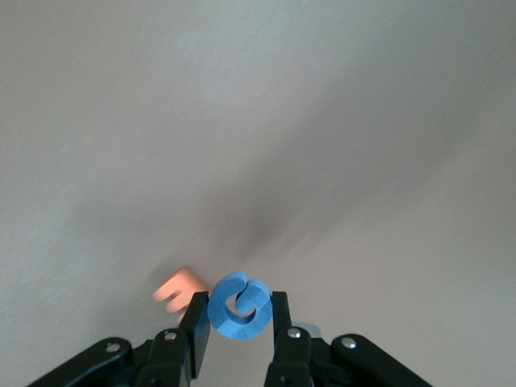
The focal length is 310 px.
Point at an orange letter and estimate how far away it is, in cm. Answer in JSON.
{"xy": [179, 290], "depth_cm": 19.6}
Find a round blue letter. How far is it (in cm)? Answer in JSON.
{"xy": [239, 306], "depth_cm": 14.4}
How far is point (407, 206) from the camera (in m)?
0.216
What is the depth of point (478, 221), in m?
0.226
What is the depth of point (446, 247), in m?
0.226
